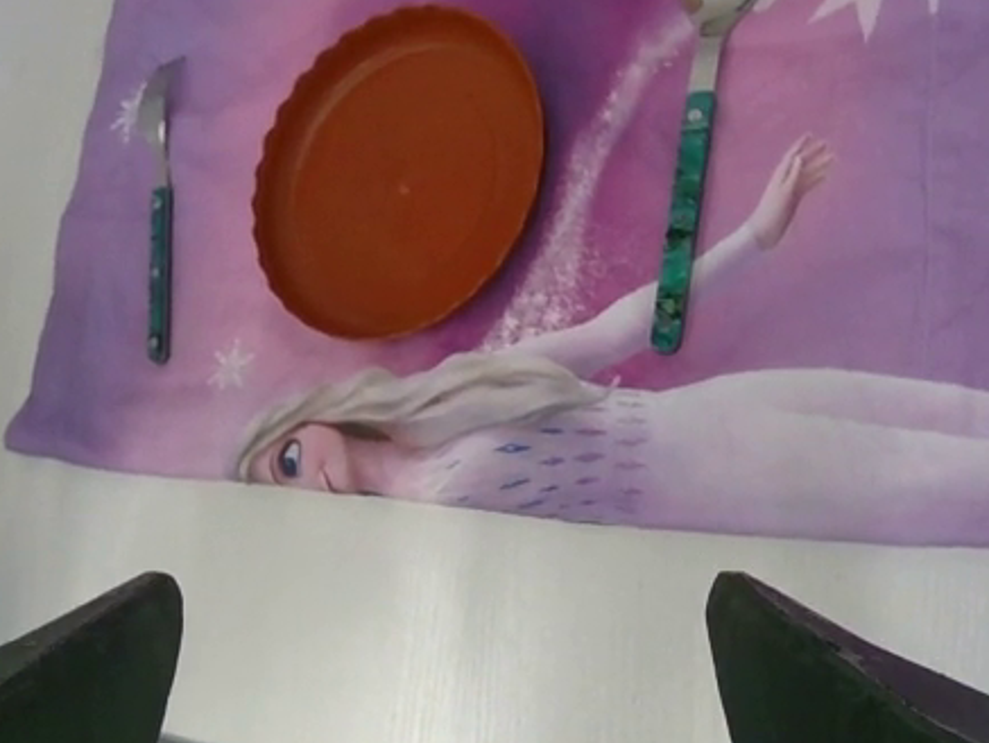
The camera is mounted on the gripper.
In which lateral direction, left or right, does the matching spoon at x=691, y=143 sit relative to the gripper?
I'd say right.
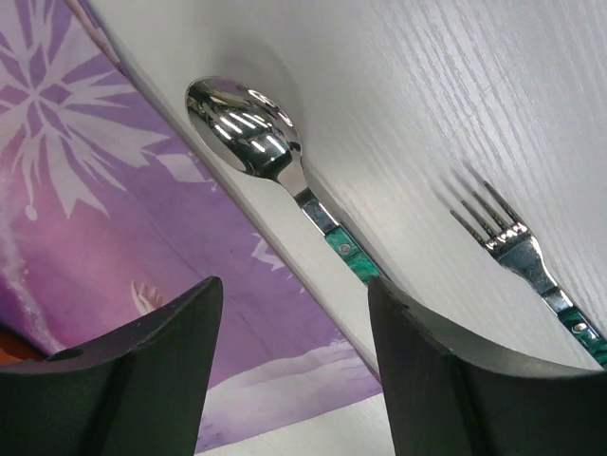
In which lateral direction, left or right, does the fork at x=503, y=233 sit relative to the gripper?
I'd say right.
